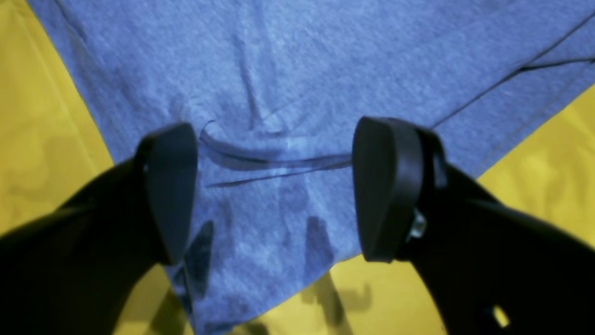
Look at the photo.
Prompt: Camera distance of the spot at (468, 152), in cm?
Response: 25.5 cm

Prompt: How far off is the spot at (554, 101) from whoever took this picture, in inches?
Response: 11.2 in

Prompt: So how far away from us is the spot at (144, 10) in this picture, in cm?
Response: 25.2 cm

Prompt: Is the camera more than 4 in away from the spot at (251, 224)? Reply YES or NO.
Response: YES

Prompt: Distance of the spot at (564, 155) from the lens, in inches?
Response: 10.8 in

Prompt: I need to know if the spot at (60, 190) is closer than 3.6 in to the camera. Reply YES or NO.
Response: NO

